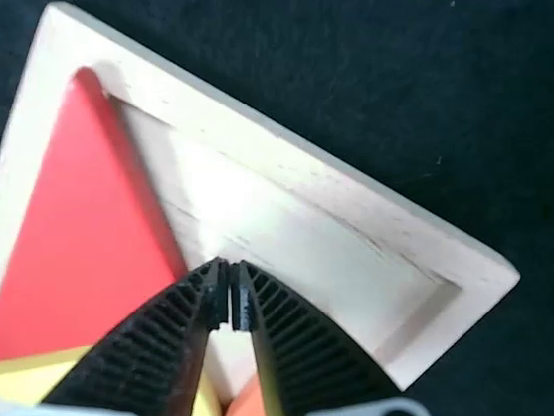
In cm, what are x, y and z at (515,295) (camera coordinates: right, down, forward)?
(6.6, 2.4, 12.8)

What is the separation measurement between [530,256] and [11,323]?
145 mm

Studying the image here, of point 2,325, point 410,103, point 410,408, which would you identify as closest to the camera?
point 410,408

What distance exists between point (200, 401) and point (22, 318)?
0.190ft

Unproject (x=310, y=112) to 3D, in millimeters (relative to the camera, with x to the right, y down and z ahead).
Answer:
(8, -22, 107)

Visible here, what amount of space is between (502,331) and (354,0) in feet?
0.330

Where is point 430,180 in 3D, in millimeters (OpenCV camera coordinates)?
(38, -7, 113)

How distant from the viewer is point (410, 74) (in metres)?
0.103

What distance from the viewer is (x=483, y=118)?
107 mm

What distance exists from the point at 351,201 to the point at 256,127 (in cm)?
2.9

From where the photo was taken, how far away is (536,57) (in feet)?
0.331

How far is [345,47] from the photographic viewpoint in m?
0.101

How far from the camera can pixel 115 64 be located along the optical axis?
0.319 ft

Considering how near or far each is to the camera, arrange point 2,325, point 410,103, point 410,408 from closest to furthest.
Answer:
point 410,408 < point 410,103 < point 2,325

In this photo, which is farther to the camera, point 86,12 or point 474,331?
point 474,331

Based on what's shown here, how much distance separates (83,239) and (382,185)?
7.7 centimetres

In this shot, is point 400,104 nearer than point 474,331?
Yes

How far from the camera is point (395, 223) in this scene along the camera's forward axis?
0.112m

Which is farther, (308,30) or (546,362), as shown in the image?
(546,362)

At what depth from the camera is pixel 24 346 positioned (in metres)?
0.132

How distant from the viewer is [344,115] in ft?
0.350

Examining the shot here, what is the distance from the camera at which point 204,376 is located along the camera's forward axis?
0.458ft
